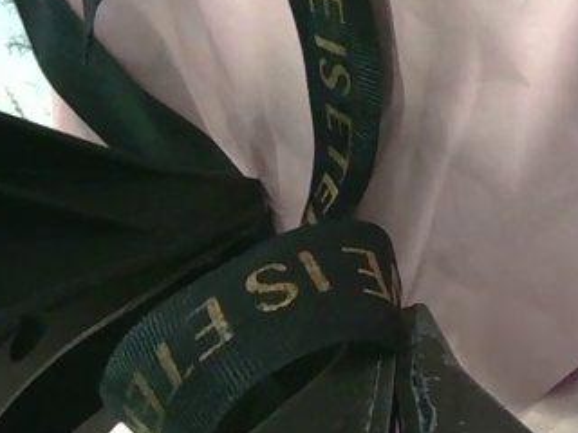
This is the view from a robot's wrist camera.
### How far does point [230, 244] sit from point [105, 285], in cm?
roughly 3 centimeters

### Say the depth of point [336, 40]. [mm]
roughly 158 millimeters

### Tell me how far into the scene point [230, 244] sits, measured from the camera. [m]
roughly 0.19 meters

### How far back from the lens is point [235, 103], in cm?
roughly 19 centimeters

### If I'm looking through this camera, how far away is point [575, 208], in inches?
roughly 6 inches

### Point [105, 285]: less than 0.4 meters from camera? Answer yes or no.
yes

